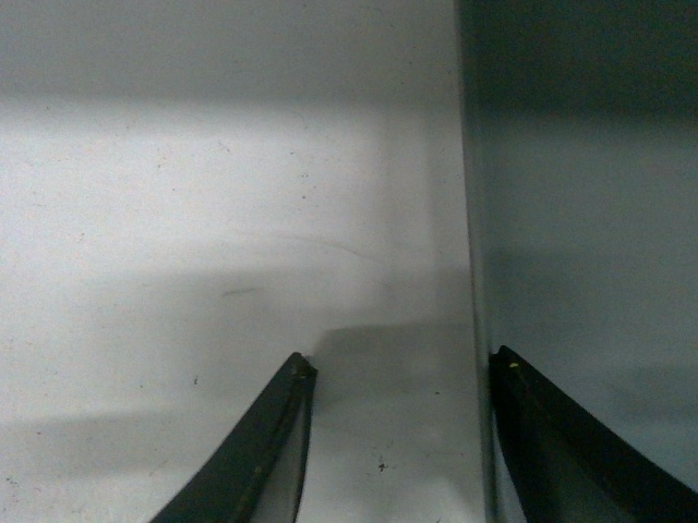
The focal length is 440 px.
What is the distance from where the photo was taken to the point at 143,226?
0.107 m

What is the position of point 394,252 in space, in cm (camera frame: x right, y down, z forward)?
(0.9, -0.5, 10.8)

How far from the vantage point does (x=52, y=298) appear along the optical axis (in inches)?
4.03

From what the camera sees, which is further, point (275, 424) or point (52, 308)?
point (52, 308)

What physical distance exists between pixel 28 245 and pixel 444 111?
0.353ft

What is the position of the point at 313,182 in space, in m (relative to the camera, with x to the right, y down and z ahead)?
(-0.011, -0.022, 0.110)

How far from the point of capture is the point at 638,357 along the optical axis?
10.7 centimetres

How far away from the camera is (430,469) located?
0.101 metres

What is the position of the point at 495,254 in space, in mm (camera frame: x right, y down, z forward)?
(34, -4, 109)

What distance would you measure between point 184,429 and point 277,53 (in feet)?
0.316

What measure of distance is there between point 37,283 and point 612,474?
0.122 m

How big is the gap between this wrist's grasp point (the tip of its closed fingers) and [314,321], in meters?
0.022

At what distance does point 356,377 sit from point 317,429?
1.8cm

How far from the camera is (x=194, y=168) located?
110mm

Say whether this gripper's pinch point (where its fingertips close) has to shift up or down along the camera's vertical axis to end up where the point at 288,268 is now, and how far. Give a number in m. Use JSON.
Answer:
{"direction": "up", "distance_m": 0.023}

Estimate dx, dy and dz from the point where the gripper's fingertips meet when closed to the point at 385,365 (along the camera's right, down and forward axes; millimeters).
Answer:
(-2, 0, 3)

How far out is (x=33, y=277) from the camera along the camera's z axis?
0.103m

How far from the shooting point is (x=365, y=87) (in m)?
0.115

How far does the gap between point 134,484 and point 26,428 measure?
0.087 ft

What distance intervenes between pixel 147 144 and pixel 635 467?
4.77 inches

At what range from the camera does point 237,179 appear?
0.359 feet

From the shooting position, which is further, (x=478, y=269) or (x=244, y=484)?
(x=478, y=269)

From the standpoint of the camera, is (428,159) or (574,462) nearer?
(574,462)

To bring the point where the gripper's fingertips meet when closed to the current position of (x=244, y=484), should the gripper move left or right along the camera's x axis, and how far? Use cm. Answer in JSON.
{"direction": "left", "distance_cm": 2.5}

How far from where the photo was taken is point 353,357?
0.340ft
